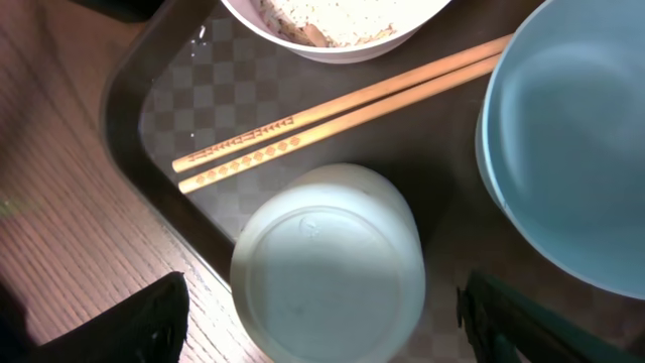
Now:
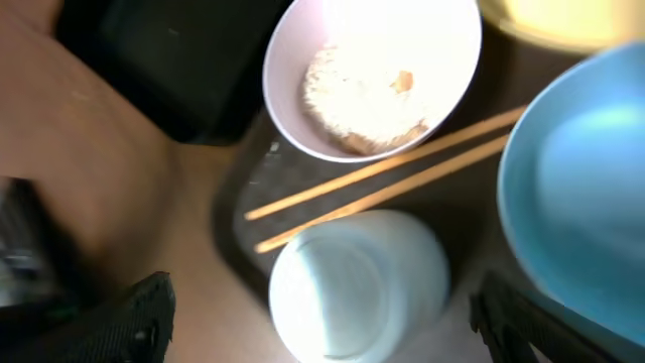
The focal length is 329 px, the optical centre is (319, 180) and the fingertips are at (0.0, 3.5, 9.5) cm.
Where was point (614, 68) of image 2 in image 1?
out of view
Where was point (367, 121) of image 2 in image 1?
[330, 12]
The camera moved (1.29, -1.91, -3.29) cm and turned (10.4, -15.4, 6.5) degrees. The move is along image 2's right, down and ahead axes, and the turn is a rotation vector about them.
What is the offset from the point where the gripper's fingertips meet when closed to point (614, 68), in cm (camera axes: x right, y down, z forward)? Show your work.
In image 1: out of view, so can't triangulate
Depth by eye ≈ 13.2 cm
Right of the camera ≈ 12.0 cm
Down from the camera ≈ -4.6 cm
Offset = (right, down, depth) - fingertips = (12.0, -4.6, 13.2) - (0.0, 3.5, 9.5) = (12.0, -8.1, 3.7) cm
Between the fingers? no
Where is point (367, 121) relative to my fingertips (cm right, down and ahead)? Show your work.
In image 1: (330, 12)
Lens distortion: small
Corrected for the turn = (330, 12) rotated by (-10.4, 15.4, -6.5) degrees = (402, 72)
Shift in y = 72 - 121 = -49 px
Pixels from centre = 72 - 180 = -108 px
Depth = (focal length * move down - pixels from centre * move ahead) / shift = (329 * (-1.91) - (-108) * (-3.29)) / (-49) = (-628.39 - 355.32) / (-49) = -983.71 / (-49) = 20.1 cm
Right of the camera = (x - centre x) * depth / focal length = (367 - 319) * 20.1 / 329 = 2.9 cm
Down from the camera = (y - centre y) * depth / focal length = (121 - 180) * 20.1 / 329 = -3.6 cm
Offset = (right, down, depth) - fingertips = (2.9, -3.6, 20.1) - (0.0, 3.5, 9.5) = (2.9, -7.1, 10.6) cm
Between the fingers? no
